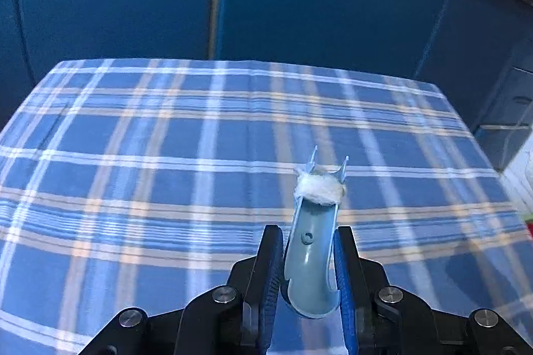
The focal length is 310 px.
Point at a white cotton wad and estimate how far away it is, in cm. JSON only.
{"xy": [319, 188], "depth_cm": 13.1}
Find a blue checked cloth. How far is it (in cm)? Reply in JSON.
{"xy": [131, 179], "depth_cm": 21.5}
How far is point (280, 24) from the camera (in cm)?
52.8
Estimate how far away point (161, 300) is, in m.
0.157
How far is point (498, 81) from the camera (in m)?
0.818
